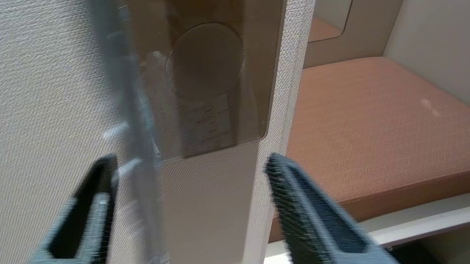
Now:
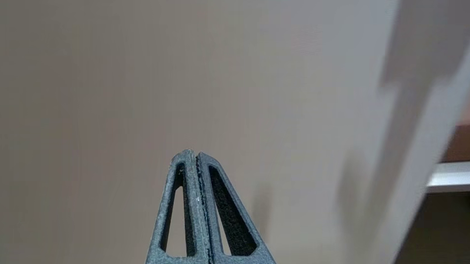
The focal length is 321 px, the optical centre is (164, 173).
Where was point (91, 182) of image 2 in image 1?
out of view
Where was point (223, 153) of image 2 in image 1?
out of view
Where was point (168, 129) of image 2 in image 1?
out of view
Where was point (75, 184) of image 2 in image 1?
out of view
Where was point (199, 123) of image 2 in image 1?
out of view
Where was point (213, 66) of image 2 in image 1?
out of view
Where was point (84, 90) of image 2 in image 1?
out of view
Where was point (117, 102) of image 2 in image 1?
out of view
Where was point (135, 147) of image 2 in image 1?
out of view
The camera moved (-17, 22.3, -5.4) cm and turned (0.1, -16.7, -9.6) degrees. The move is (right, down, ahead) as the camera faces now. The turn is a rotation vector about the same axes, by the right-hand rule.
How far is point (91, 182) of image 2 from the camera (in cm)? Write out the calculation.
Match in image 1: out of view, so can't triangulate
Depth by eye ≈ 48.2 cm
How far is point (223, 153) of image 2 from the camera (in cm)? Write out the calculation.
Match in image 1: out of view, so can't triangulate
Depth by eye ≈ 42.8 cm
